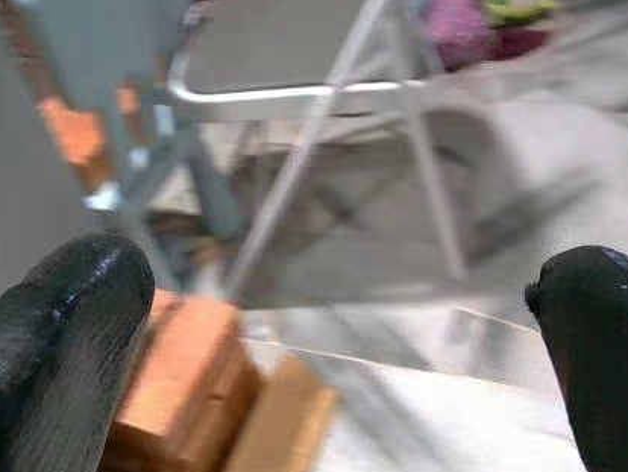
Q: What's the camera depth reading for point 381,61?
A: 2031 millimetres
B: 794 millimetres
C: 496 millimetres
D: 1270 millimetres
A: B
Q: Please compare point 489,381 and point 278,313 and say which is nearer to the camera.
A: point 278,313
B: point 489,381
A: B
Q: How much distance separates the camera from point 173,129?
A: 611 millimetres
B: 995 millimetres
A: B
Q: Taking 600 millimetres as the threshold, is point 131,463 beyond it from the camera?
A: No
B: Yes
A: B
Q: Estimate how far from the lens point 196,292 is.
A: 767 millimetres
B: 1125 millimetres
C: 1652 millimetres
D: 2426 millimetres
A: B
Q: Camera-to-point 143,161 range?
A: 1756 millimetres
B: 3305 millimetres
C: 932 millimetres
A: C
